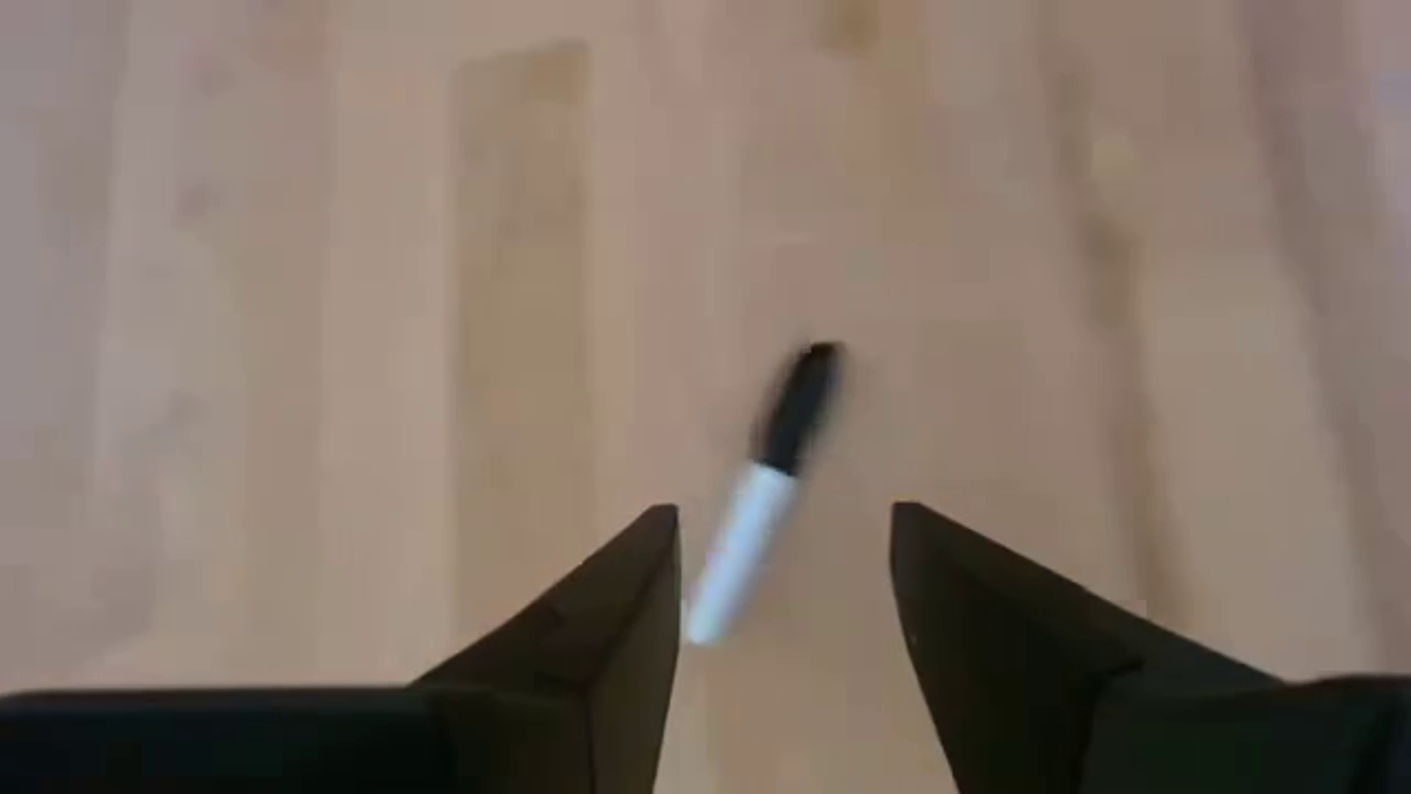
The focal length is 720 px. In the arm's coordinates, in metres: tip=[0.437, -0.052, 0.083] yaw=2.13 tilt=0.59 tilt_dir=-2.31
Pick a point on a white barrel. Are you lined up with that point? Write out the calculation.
White barrel: at (761, 499)
Going straight down, the gripper lands at: (806, 543)
Error right in the picture ≈ -0.012 m
Error up in the picture ≈ 0.011 m
Picture right, in the arm's axes = (cos(yaw), sin(yaw)) = (cos(2.13), sin(2.13)) = (-0.531, 0.848)
Picture up, in the arm's axes = (-sin(yaw), cos(yaw)) = (-0.848, -0.531)
Move = error right × picture right + error up × picture up = -0.012 × (-0.531, 0.848) + 0.011 × (-0.848, -0.531) = (-0.003, -0.016) m
Target = tip + move = (0.437, -0.052) + (-0.003, -0.016) = (0.434, -0.068) m
Length of the move = √((-0.003)² + (-0.016)²) = 0.016 m
Lined up (within 0.02 m)? 0.016 < 0.02, so yes
